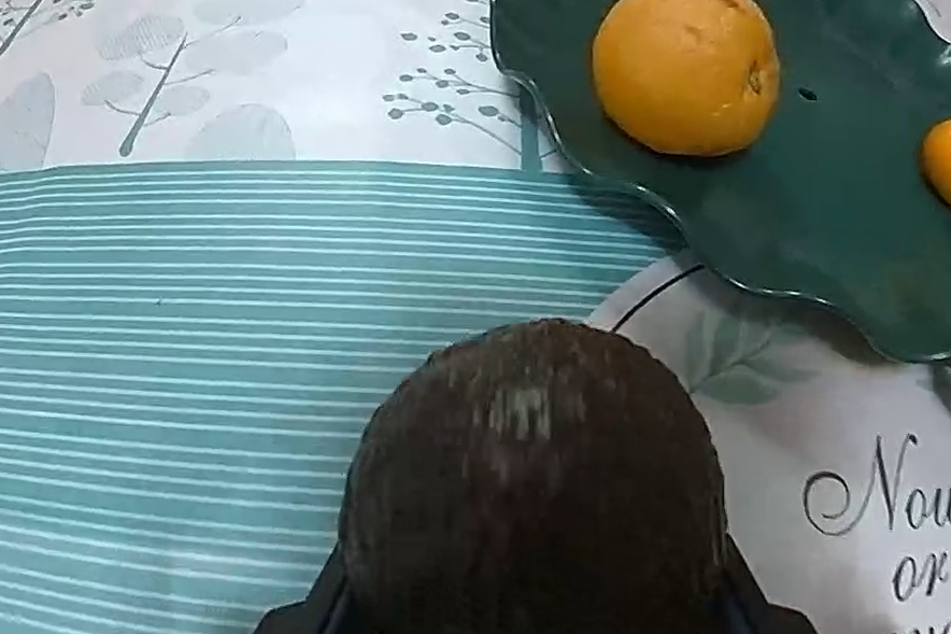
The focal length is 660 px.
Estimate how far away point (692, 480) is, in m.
0.090
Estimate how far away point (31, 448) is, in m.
0.126
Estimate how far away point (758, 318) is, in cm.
17.1
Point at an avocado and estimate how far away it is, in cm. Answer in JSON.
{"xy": [533, 524], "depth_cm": 8.0}
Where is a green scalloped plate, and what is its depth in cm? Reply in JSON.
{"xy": [826, 213], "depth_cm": 18.8}
